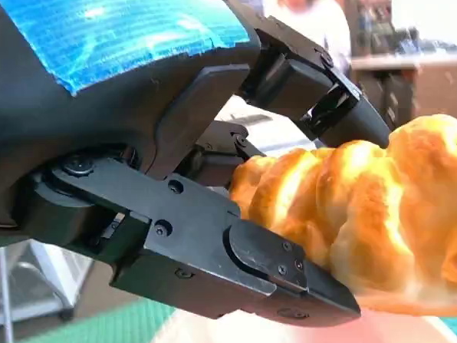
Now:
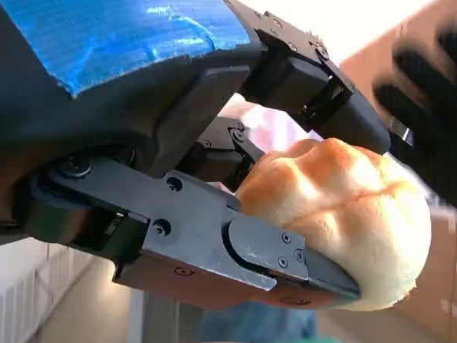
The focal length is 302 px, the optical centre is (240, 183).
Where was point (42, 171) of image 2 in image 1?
on the gripper
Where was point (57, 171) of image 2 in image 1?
on the gripper
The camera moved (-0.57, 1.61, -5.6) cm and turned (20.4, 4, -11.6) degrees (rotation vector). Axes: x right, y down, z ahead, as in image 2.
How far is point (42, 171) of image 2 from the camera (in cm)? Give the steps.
Match in image 1: it moves with the camera, so can't triangulate
Depth ≈ 5.8 cm
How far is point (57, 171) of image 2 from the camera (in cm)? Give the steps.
Match in image 1: it moves with the camera, so can't triangulate
Depth ≈ 5.8 cm
